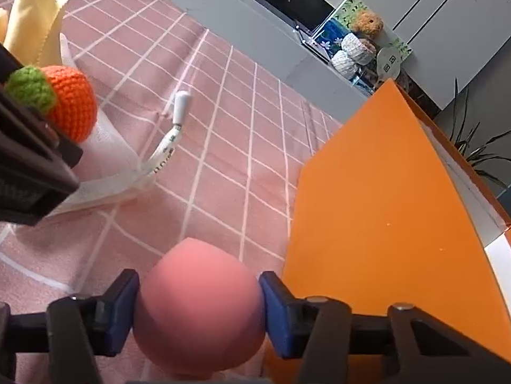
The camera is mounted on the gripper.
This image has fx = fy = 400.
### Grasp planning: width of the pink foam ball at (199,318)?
4.4 cm

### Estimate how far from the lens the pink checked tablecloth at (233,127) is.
33.4 cm

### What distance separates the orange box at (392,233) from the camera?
15.8 cm

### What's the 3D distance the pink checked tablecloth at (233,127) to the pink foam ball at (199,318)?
24.1 cm

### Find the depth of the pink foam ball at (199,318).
11.1 cm

